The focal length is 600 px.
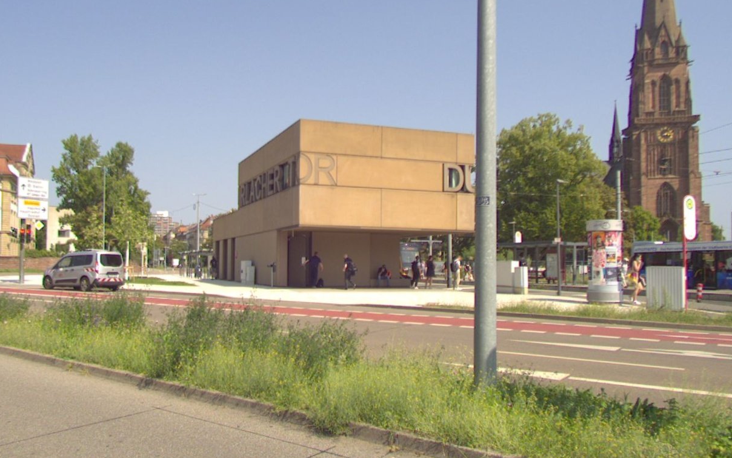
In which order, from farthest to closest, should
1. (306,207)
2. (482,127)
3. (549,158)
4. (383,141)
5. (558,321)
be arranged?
(549,158) > (383,141) > (306,207) > (558,321) > (482,127)

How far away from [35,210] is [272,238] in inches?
588

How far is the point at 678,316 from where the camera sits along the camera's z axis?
15021mm

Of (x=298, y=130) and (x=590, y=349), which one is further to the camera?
(x=298, y=130)

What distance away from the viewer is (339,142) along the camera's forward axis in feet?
91.2

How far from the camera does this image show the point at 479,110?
5770 mm

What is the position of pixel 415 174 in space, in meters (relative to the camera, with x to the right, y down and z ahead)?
(2.29, -2.51, 29.35)

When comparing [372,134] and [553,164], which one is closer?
[372,134]

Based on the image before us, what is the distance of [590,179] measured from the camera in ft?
274

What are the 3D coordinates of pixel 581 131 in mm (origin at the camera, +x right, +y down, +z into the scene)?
(27641, -12220, 83139)

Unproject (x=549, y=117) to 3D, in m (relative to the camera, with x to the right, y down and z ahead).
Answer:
(23.86, -14.20, 83.80)

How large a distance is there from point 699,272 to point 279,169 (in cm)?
2463

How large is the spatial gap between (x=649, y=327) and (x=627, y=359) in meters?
5.23

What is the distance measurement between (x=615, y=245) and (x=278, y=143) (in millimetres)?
15976

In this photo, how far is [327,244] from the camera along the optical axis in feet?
102

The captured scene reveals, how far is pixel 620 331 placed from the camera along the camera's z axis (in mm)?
13476

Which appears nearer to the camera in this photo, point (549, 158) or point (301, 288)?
point (301, 288)

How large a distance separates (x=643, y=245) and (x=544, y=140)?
41993 mm

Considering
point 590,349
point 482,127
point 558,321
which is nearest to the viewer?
point 482,127

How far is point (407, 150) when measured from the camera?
96.0 ft

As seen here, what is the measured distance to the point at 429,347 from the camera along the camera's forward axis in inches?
431

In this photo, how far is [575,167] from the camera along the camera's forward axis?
80.4 metres

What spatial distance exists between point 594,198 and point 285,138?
5745cm
